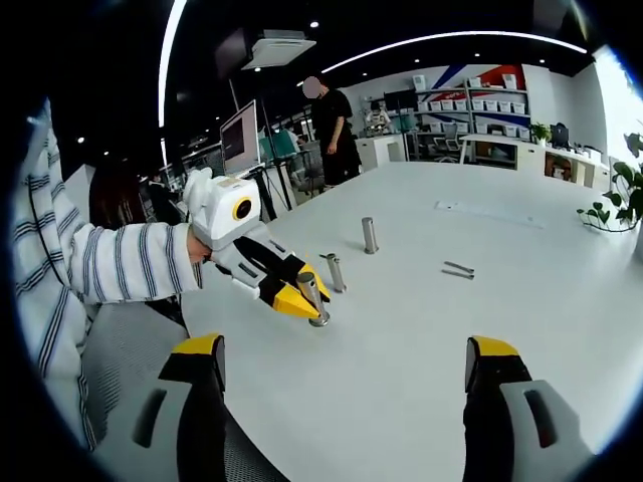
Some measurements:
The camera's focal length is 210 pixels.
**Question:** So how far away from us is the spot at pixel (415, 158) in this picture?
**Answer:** 461 cm

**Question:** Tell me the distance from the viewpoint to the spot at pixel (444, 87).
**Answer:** 358 cm

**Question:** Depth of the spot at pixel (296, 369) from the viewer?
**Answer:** 21 cm

